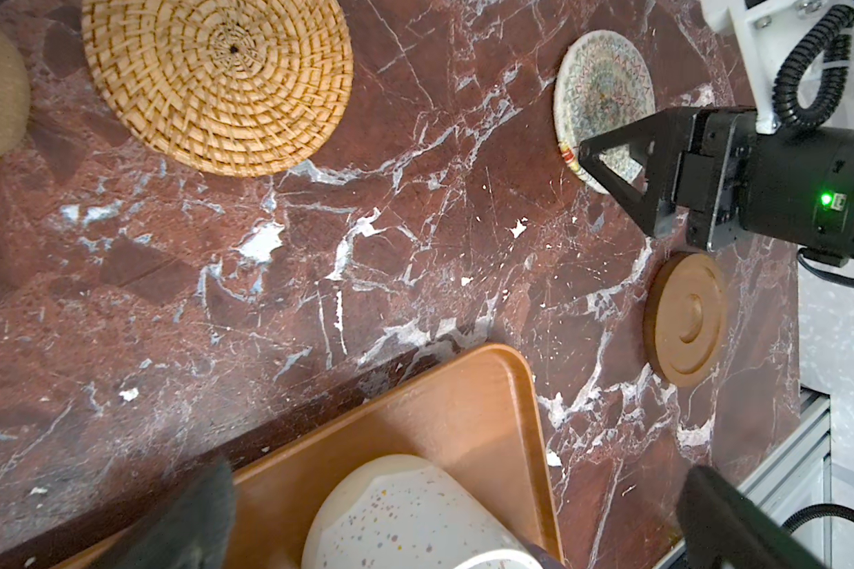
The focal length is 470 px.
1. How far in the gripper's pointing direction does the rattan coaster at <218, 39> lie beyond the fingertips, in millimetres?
152
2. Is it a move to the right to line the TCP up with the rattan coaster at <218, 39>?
no
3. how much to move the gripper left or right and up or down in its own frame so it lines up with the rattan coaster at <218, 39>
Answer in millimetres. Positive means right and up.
[-99, 66]
